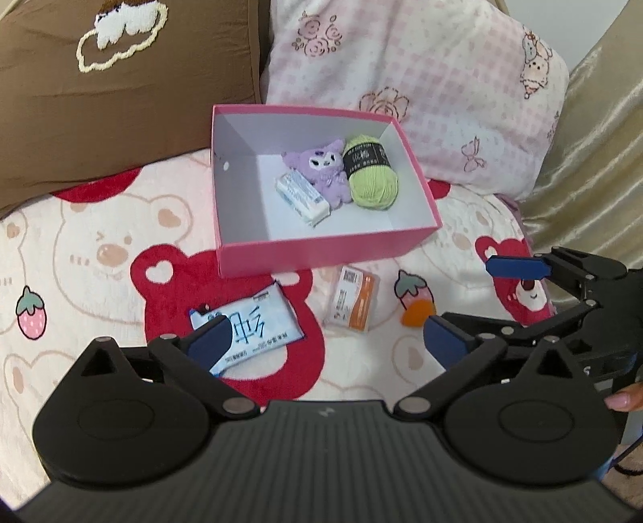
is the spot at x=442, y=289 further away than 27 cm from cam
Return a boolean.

true

